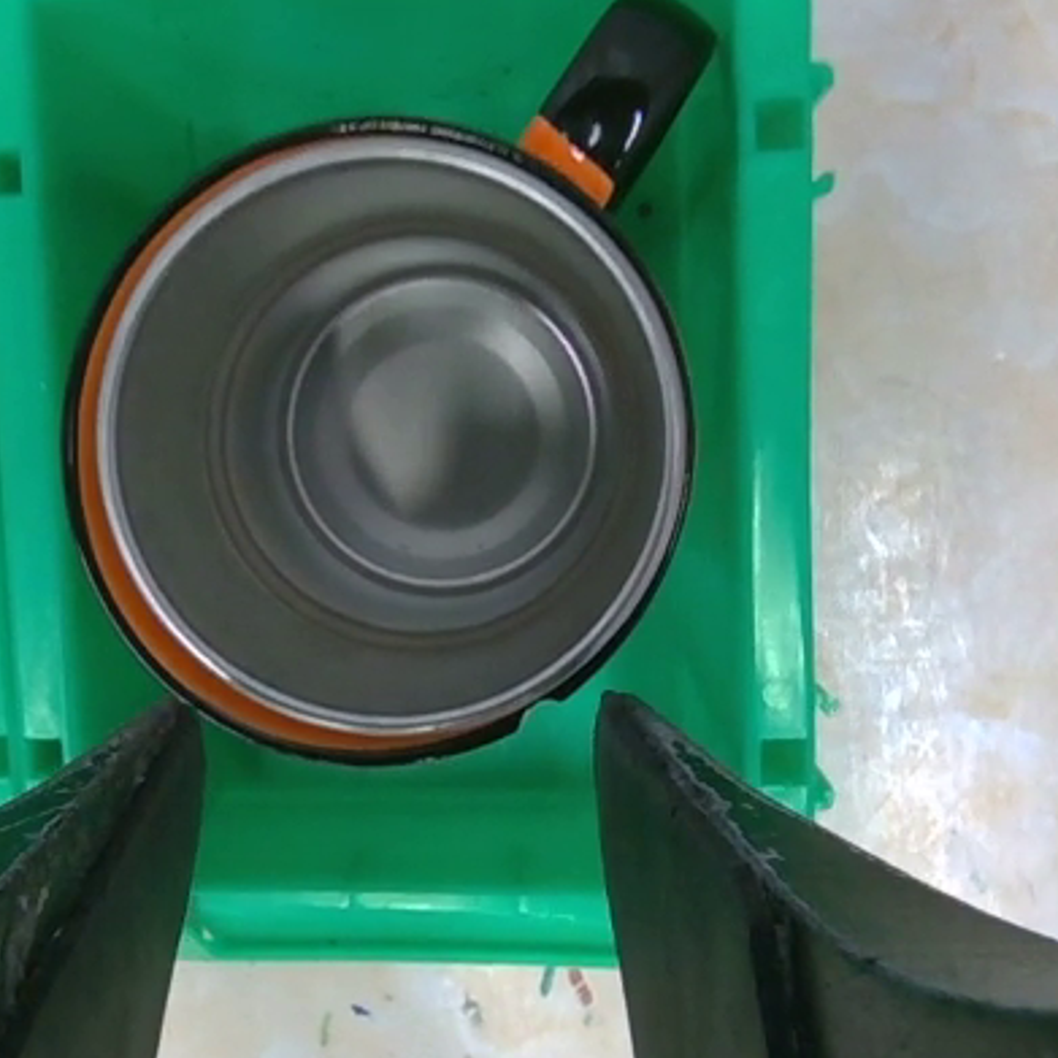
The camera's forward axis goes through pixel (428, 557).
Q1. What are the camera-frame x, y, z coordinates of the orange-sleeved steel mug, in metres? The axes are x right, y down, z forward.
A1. (-0.011, -0.043, 0.165)

